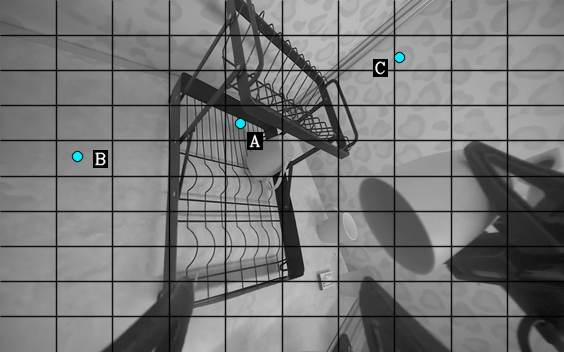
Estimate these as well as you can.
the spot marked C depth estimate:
62.4 cm.
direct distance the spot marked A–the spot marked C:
54.0 cm.
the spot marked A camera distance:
56.0 cm.
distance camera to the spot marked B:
29.3 cm.
